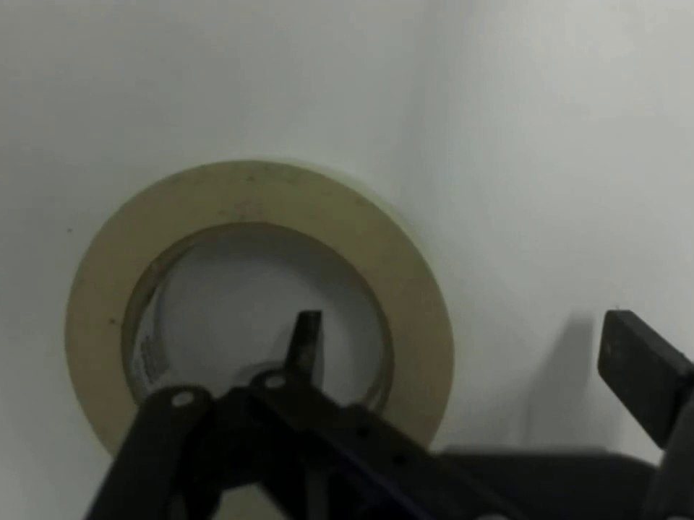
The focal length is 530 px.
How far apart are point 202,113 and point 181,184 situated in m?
0.029

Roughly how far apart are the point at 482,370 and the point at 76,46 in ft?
0.543

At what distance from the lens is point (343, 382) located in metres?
0.181

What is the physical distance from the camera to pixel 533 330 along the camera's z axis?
170 mm

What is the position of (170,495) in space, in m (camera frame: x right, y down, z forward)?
(-0.028, 0.037, 0.085)

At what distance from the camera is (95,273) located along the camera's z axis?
16.0cm

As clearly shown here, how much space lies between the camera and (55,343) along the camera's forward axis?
0.189 m

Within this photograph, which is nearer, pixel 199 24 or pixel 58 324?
pixel 199 24

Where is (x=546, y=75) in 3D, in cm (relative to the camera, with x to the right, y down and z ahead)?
(5.8, -5.4, 15.4)

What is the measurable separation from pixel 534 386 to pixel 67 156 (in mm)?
170

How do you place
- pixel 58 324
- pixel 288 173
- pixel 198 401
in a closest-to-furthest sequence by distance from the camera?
pixel 198 401, pixel 288 173, pixel 58 324

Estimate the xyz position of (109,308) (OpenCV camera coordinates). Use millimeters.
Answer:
(-72, 15, 162)

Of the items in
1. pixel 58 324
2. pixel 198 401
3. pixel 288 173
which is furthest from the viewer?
pixel 58 324

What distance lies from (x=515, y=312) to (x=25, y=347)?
0.170 metres

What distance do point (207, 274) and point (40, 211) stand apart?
2.36 inches

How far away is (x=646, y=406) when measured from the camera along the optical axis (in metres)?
0.133

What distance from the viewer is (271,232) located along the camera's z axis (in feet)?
0.564

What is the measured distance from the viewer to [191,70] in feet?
0.540

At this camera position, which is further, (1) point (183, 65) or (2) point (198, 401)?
(1) point (183, 65)

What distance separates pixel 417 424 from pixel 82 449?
0.410 feet

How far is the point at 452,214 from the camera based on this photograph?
165mm

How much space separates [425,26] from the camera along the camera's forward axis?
15.5 cm

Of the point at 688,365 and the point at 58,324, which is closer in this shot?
the point at 688,365
